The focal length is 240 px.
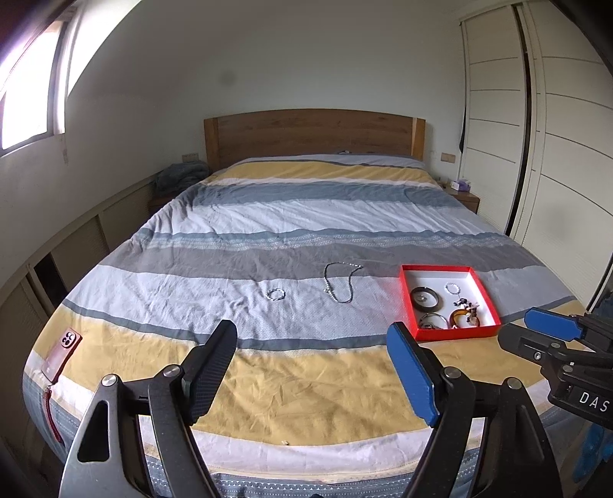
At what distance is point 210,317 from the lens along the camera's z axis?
0.446 metres

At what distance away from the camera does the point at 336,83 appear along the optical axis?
1502 millimetres

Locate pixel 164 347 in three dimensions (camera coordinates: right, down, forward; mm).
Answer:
(-278, 162, 361)

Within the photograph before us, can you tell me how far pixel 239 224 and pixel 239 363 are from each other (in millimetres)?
584

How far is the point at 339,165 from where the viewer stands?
149.3 centimetres

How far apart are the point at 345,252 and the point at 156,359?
536mm

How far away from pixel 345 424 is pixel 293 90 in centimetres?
202.9

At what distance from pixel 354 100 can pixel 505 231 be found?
5.247ft

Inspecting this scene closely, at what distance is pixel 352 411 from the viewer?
0.290m

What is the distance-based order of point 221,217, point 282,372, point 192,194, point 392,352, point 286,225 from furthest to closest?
point 192,194, point 221,217, point 286,225, point 282,372, point 392,352

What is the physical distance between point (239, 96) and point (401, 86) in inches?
53.31

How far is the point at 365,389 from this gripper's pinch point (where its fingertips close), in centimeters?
26.1

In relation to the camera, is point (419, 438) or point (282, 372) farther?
point (282, 372)

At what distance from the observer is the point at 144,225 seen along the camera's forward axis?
77.7cm

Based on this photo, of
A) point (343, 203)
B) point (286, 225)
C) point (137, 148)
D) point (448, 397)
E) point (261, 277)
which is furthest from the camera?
point (137, 148)

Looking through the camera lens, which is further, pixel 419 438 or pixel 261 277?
pixel 261 277

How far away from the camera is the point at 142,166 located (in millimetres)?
1404

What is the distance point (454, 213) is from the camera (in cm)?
100.3

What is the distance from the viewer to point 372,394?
0.310m

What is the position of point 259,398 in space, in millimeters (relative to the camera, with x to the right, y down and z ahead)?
(-79, 206, 307)

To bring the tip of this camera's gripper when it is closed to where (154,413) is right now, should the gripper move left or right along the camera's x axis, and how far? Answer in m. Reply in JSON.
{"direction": "left", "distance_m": 0.050}

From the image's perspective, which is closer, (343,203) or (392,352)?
(392,352)

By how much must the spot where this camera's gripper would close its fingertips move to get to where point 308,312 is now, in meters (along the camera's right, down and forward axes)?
(-0.006, 0.068, 0.336)

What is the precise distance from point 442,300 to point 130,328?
0.706 m

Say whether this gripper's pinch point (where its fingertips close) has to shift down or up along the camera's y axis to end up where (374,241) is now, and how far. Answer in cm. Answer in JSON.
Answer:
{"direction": "up", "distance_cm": 9.7}

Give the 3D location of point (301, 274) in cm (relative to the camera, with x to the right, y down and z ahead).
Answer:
(-2.6, 3.1, 57.8)

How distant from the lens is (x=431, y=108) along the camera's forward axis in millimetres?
1585
